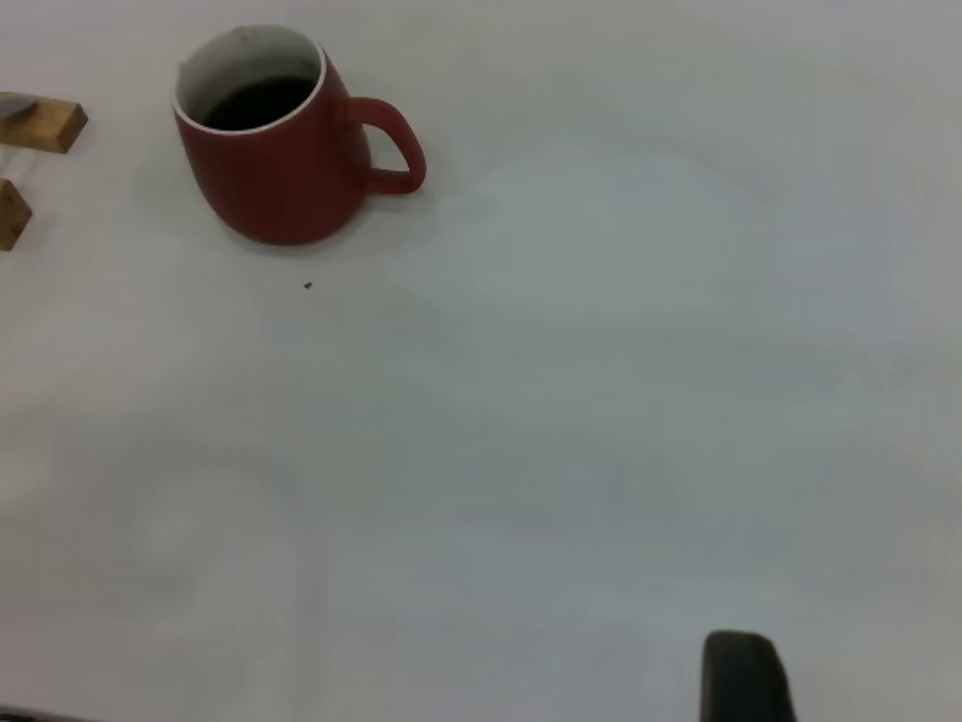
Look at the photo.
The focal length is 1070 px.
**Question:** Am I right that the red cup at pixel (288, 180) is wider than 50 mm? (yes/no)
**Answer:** Yes

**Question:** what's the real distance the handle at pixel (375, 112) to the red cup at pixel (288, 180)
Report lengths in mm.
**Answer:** Just about 58 mm.

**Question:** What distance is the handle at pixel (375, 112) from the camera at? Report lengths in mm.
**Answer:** 565 mm.

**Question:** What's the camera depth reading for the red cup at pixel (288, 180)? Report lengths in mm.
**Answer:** Looks like 557 mm.

